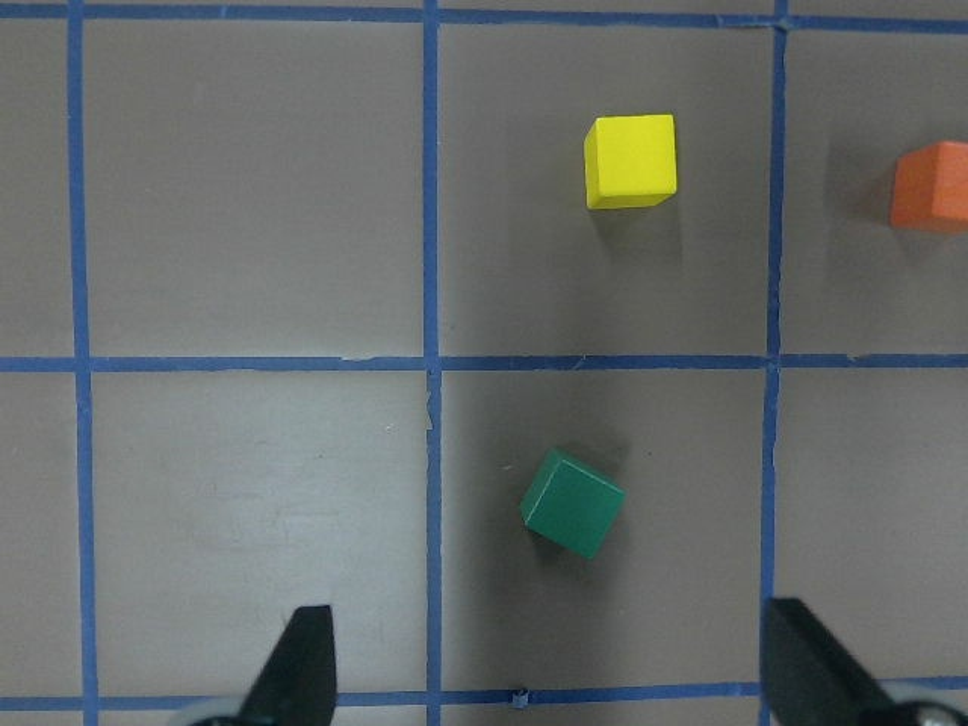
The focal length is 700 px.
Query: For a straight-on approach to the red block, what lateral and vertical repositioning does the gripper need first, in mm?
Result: 273 mm right / 129 mm up
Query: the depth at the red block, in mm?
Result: ~456 mm
